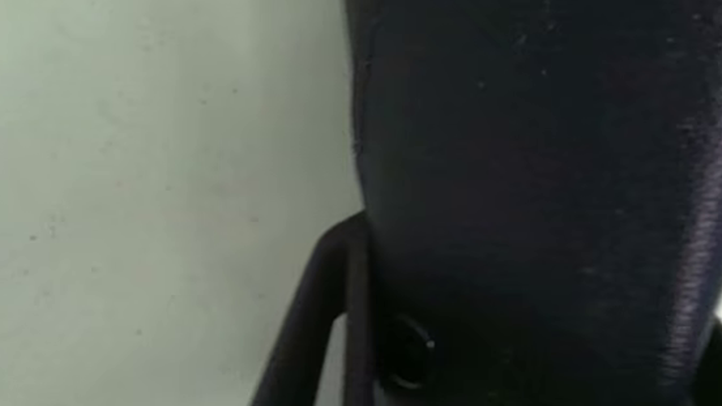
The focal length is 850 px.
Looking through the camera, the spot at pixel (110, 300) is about 155 millimetres away.
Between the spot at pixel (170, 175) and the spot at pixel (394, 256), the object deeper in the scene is the spot at pixel (170, 175).
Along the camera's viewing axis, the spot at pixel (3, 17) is 146 millimetres out.
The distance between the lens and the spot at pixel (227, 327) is 154 millimetres.
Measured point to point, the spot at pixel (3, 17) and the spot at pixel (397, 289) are 87 millimetres apart.
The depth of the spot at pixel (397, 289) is 103 millimetres.
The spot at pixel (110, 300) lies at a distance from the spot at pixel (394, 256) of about 74 millimetres.
